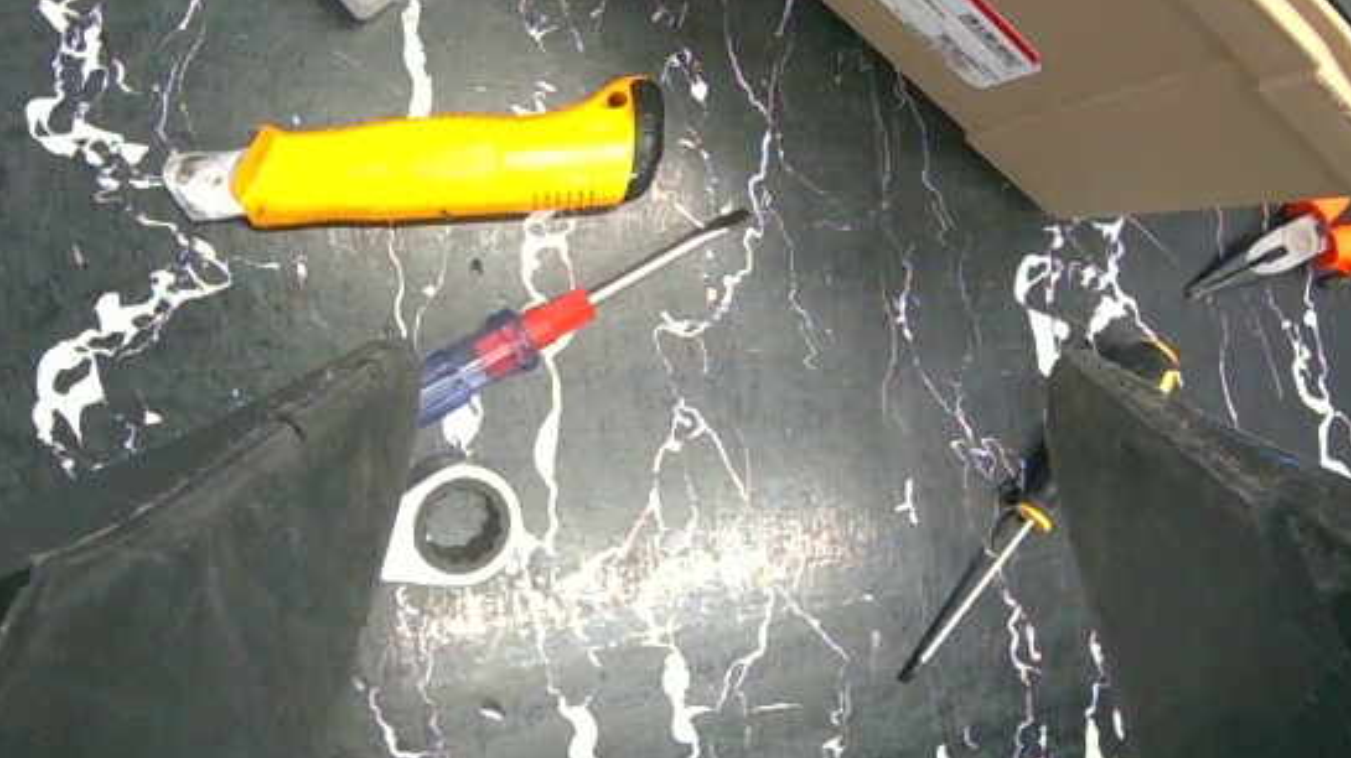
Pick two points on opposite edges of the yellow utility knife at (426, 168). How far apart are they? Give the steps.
Physical size ≈ 14.0 cm
Edges: (178, 203), (662, 135)
Size in pixels = √((662 - 178)² + (203 - 135)²) = 489 px
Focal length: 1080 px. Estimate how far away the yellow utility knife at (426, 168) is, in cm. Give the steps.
Depth = focal length · physical size / size in pixels = 1080 · 14.0 / 489 = 30.9 cm
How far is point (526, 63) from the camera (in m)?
0.345
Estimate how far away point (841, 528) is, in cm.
37.2
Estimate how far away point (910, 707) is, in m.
0.376
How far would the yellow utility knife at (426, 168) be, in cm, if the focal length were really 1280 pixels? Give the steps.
Depth = focal length · physical size / size in pixels = 1280 · 14.0 / 489 = 36.6 cm
